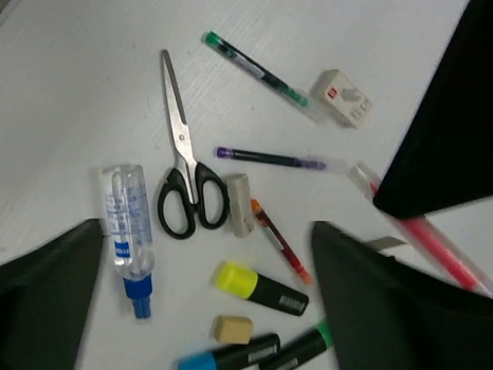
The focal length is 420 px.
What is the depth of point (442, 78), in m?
0.120
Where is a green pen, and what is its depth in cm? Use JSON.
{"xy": [308, 106], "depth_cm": 38.8}
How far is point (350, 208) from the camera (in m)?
0.431
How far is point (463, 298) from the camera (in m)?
0.076
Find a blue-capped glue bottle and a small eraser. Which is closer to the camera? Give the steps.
Blue-capped glue bottle: at (129, 227), depth ≈ 31.5 cm
Small eraser: at (233, 330), depth ≈ 38.7 cm
Depths: 31.5 < 38.7
Closer: blue-capped glue bottle
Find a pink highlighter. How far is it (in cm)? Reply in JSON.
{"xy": [425, 238], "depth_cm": 13.9}
